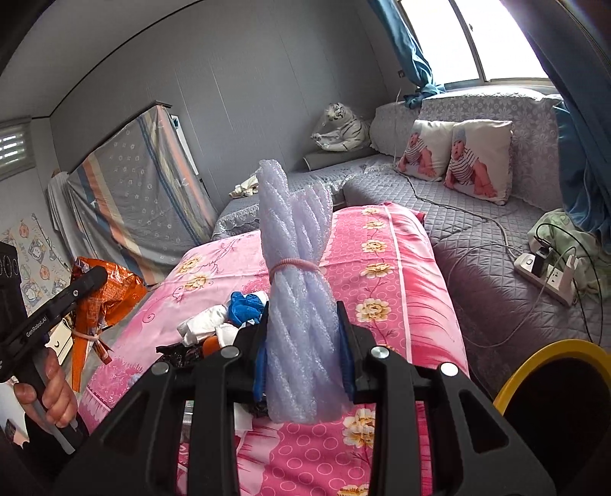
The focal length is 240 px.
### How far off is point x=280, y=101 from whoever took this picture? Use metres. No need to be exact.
2.09 metres

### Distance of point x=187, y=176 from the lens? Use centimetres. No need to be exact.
188 centimetres

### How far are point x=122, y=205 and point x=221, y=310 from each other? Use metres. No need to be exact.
2.30 metres

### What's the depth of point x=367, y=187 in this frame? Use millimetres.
1227 millimetres

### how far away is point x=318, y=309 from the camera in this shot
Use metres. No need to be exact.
0.10 metres

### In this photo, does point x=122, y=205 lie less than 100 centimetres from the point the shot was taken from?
no

